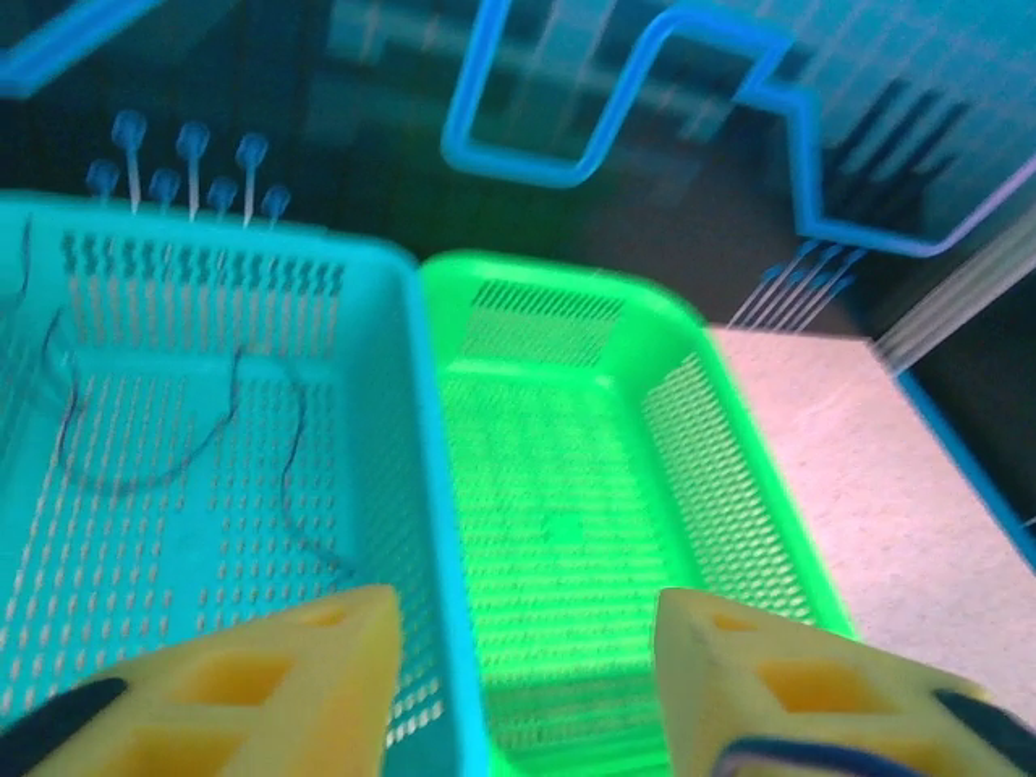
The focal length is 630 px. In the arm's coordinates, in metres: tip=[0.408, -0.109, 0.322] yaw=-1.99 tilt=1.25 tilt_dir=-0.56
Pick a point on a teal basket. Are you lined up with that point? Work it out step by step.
Teal basket: pixel (413, 486)
Where the gripper would land if it went straight down: below the picture
Error right in the picture ≈ 0.015 m
Error up in the picture ≈ 0.160 m
Picture right, in the arm's axes = (cos(yaw), sin(yaw)) = (cos(-1.99), sin(-1.99)) = (-0.407, -0.913)
Picture up, in the arm's axes = (-sin(yaw), cos(yaw)) = (0.913, -0.407)
Move = error right * picture right + error up * picture up = 0.015 * (-0.407, -0.913) + 0.160 * (0.913, -0.407) = (0.140, -0.079) m
Target = tip + move = (0.408, -0.109) + (0.140, -0.079) = (0.548, -0.188) m
Length of the move = sqrt(0.140^2 + (-0.079)^2) = 0.161 m
Lined up (within 0.02 m)? 0.161 >= 0.02, so no
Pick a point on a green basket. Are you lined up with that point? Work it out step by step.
Green basket: pixel (567, 486)
Where the gripper would land if it went straight down: below the picture
Error right in the picture ≈ 0.150 m
Error up in the picture ≈ 0.246 m
Picture right, in the arm's axes = (cos(yaw), sin(yaw)) = (cos(-1.99), sin(-1.99)) = (-0.407, -0.913)
Picture up, in the arm's axes = (-sin(yaw), cos(yaw)) = (0.913, -0.407)
Move = error right * picture right + error up * picture up = 0.150 * (-0.407, -0.913) + 0.246 * (0.913, -0.407) = (0.164, -0.237) m
Target = tip + move = (0.408, -0.109) + (0.164, -0.237) = (0.572, -0.346) m
Length of the move = sqrt(0.164^2 + (-0.237)^2) = 0.288 m
Lined up (within 0.02 m)? 0.288 >= 0.02, so no
